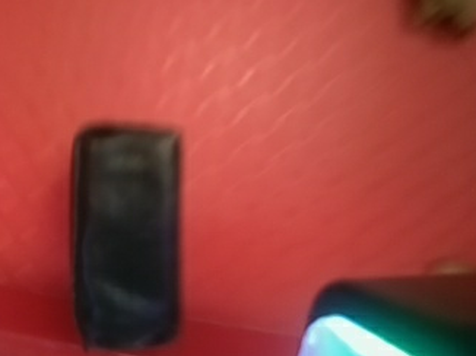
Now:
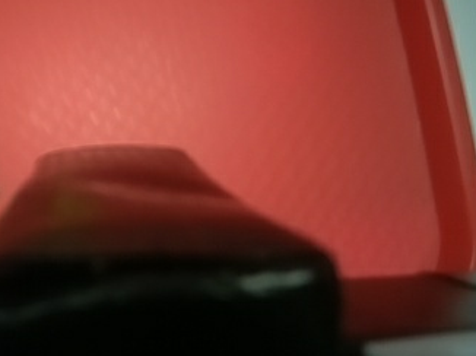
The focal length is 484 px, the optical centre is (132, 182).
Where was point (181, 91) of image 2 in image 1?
out of view
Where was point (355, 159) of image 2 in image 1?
out of view
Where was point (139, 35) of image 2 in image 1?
out of view
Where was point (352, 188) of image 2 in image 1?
out of view
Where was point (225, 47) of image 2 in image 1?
out of view
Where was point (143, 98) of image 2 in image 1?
out of view
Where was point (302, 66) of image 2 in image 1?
out of view
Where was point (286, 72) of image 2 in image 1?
out of view
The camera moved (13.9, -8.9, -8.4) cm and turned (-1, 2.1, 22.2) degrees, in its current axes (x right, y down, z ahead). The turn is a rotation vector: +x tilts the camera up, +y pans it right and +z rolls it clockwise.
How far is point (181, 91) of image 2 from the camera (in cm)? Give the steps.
In image 1: out of view, so can't triangulate
Depth by eye ~ 23.6 cm
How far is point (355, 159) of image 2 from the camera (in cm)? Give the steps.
In image 1: out of view, so can't triangulate
Depth by eye ~ 23.9 cm
